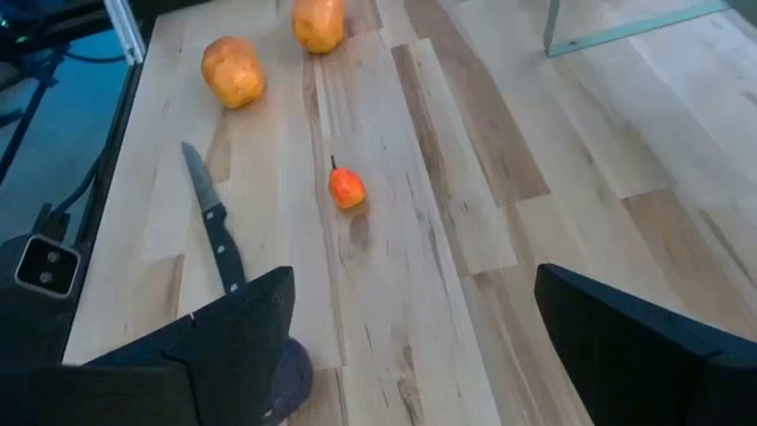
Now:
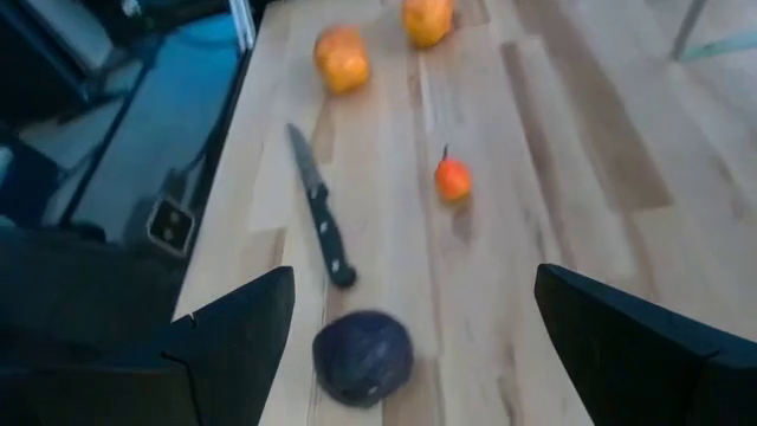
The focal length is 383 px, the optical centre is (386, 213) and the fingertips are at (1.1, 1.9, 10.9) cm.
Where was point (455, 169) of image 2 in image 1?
[347, 179]
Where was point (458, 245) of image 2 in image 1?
[356, 252]
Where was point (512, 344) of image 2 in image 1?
[410, 346]
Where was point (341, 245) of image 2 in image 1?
[239, 265]
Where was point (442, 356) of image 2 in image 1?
[344, 365]
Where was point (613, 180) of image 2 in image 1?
[497, 175]
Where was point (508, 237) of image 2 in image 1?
[403, 240]
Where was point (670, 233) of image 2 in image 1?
[547, 221]
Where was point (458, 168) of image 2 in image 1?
[349, 177]
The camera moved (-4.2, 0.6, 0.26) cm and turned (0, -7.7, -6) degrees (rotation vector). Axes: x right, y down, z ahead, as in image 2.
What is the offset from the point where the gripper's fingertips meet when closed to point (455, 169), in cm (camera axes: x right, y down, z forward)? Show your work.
Same point in image 1: (347, 179)
Lens distortion: small
With the camera's turn undone = (347, 179) rotated by (0, 7.7, 6) degrees = (402, 178)
Shift in x = 402 - 455 = -53 px
Pixels from centre = 402 - 386 = 16 px
Depth = (focal length × move right - pixels from centre × move ahead) / shift = (383 × (-4.2) - 16 × 0.26) / (-53) = (-1608.6 - 4.16) / (-53) = -1612.76 / (-53) = 30.4 cm
Right of the camera = (x - centre x) × depth / focal length = (455 - 386) × 30.4 / 383 = 5.5 cm
Down from the camera = (y - centre y) × depth / focal length = (169 - 213) × 30.4 / 383 = -3.5 cm
From the fingertips = (right, down, depth) - fingertips = (5.5, -3.5, 30.4) - (1.1, 1.9, 10.9) = (4.4, -5.4, 19.5) cm
Between the fingers? no
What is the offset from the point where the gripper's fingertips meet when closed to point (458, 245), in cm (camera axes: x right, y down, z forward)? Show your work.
Same point in image 1: (356, 252)
Lens distortion: small
With the camera's turn undone = (356, 252) rotated by (0, 7.7, 6) degrees = (404, 251)
Shift in x = 404 - 458 = -54 px
Pixels from centre = 404 - 386 = 18 px
Depth = (focal length × move right - pixels from centre × move ahead) / shift = (383 × (-4.2) - 18 × 0.26) / (-54) = (-1608.6 - 4.68) / (-54) = -1613.28 / (-54) = 29.9 cm
Right of the camera = (x - centre x) × depth / focal length = (458 - 386) × 29.9 / 383 = 5.6 cm
Down from the camera = (y - centre y) × depth / focal length = (245 - 213) × 29.9 / 383 = 2.5 cm
From the fingertips = (right, down, depth) - fingertips = (5.6, 2.5, 29.9) - (1.1, 1.9, 10.9) = (4.5, 0.6, 19.0) cm
Between the fingers? no
